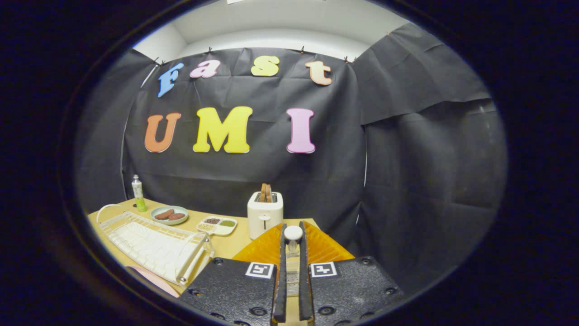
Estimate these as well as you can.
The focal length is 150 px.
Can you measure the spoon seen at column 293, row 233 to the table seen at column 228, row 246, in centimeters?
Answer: 43.1
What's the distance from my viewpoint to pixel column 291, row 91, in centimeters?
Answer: 80.4
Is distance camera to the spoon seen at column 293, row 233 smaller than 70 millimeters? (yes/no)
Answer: no
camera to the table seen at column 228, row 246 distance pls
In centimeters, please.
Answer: 38.7
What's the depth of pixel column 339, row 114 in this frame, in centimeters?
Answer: 85.3
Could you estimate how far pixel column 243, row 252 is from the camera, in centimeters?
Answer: 8.4
